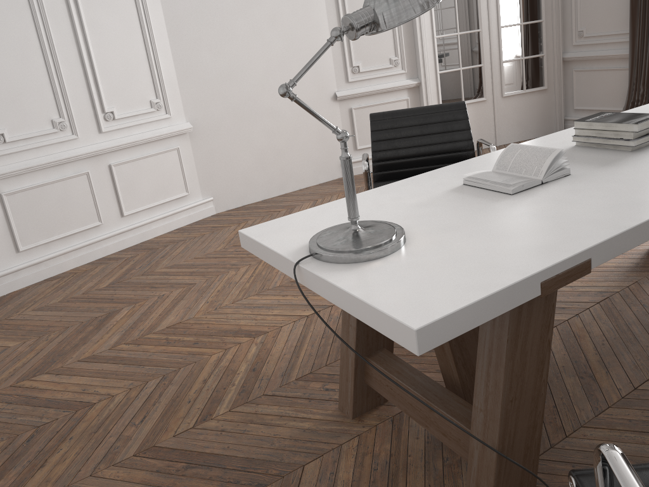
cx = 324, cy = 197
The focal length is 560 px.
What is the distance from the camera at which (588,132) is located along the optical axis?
220 centimetres

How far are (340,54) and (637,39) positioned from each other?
105 inches

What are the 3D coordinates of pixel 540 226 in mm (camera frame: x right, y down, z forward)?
(576, 75, 1496)

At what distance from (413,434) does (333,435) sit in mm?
273

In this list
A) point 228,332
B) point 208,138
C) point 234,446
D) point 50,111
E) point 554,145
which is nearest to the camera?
point 234,446

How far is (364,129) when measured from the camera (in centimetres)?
541

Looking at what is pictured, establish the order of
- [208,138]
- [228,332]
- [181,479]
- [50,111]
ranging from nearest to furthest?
[181,479] → [228,332] → [50,111] → [208,138]

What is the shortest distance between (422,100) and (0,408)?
4269 millimetres

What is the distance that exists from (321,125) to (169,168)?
4.89 ft

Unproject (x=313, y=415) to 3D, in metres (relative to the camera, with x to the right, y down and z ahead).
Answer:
(-0.04, 0.80, 2.05)

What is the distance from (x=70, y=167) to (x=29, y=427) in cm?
214

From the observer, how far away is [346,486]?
5.60 ft

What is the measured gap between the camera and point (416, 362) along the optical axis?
7.48 ft

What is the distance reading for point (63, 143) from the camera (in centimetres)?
390

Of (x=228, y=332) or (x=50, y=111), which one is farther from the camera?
(x=50, y=111)

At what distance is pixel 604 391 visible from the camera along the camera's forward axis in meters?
1.95

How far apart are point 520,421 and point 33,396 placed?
2.06 m

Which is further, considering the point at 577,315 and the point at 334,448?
the point at 577,315

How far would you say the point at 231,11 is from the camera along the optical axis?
462 cm

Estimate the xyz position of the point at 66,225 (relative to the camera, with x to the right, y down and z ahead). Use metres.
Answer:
(-1.82, 0.19, 3.95)

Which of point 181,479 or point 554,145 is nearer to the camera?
point 181,479

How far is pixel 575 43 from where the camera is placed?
18.5 feet

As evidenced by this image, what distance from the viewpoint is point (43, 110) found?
3.78m
